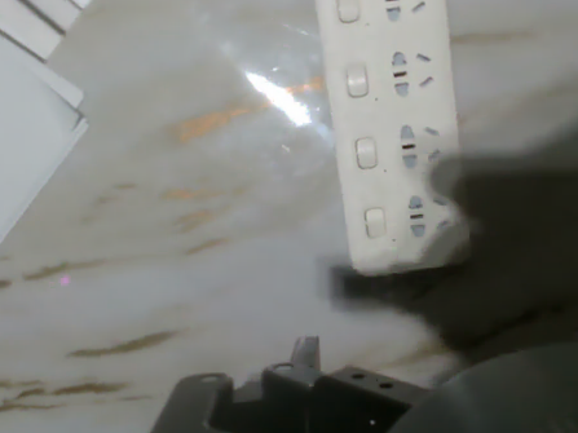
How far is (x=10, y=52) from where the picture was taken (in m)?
0.382

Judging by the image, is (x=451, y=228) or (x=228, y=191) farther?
(x=228, y=191)

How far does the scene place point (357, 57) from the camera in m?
0.334

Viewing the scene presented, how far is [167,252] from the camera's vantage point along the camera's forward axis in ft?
1.277

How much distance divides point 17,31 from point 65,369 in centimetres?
21.9

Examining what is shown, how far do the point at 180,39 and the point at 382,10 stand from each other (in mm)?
128

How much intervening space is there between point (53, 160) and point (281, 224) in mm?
149

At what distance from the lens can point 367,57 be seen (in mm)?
333

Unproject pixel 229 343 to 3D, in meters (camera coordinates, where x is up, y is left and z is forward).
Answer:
(-0.084, 0.039, 0.393)

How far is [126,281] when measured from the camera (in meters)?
0.394

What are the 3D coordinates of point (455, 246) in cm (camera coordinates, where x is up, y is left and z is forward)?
(-1.8, -9.9, 34.1)

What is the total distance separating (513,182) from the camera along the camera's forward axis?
0.361 m

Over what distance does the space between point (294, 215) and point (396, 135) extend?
86mm

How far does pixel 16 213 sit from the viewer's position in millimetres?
395

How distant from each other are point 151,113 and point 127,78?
26mm

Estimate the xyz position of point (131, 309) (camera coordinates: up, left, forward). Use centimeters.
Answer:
(-6.1, 10.3, 39.6)

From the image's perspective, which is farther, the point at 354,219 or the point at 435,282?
the point at 435,282

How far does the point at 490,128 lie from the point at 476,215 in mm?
55

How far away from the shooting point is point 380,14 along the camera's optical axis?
32.9cm

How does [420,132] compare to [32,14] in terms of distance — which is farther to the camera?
[32,14]

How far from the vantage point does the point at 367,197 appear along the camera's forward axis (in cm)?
34.4
